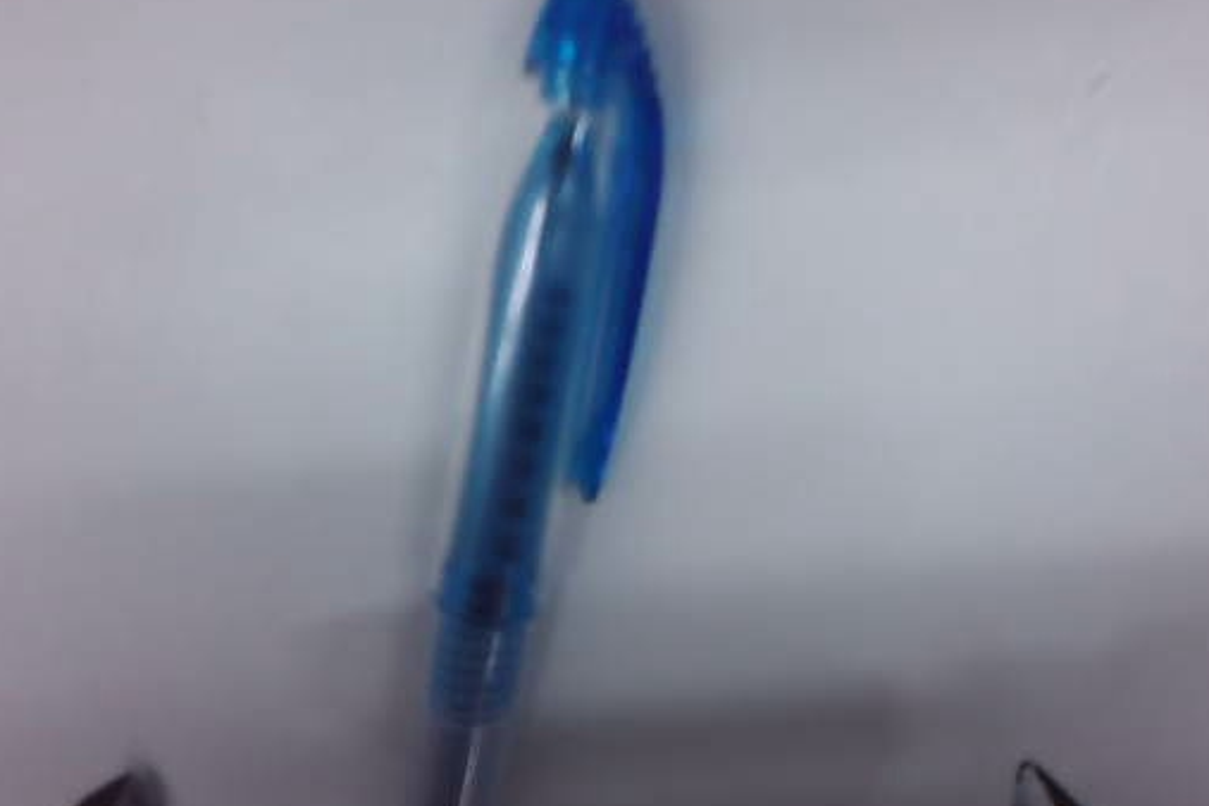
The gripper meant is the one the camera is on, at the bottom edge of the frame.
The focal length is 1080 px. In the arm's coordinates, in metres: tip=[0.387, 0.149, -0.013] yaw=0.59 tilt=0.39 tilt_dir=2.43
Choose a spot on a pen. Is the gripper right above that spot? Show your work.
Pen: at (506, 580)
Where the gripper would land: (648, 620)
Gap right in the image ≈ -0.015 m
Gap up in the image ≈ 0.009 m
Image right, in the arm's axes = (cos(yaw), sin(yaw)) = (cos(0.59), sin(0.59)) = (0.831, 0.556)
Image up, in the arm's axes = (-sin(yaw), cos(yaw)) = (-0.556, 0.831)
Move = gap right × image right + gap up × image up = -0.015 × (0.831, 0.556) + 0.009 × (-0.556, 0.831) = (-0.017, -0.001) m
Target = tip + move = (0.387, 0.149) + (-0.017, -0.001) = (0.370, 0.148) m
Distance to move = √((-0.017)² + (-0.001)²) = 0.017 m
Lined up (within 0.02 m)? 0.017 < 0.02, so yes
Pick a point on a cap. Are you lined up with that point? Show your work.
Cap: at (587, 199)
Where the gripper would land: (648, 620)
Gap right in the image ≈ -0.005 m
Gap up in the image ≈ 0.050 m
Image right, in the arm's axes = (cos(yaw), sin(yaw)) = (cos(0.59), sin(0.59)) = (0.831, 0.556)
Image up, in the arm's axes = (-sin(yaw), cos(yaw)) = (-0.556, 0.831)
Move = gap right × image right + gap up × image up = -0.005 × (0.831, 0.556) + 0.050 × (-0.556, 0.831) = (-0.032, 0.039) m
Target = tip + move = (0.387, 0.149) + (-0.032, 0.039) = (0.355, 0.188) m
Distance to move = √((-0.032)² + 0.039²) = 0.050 m
Lined up (within 0.02 m)? 0.050 ≥ 0.02, so no
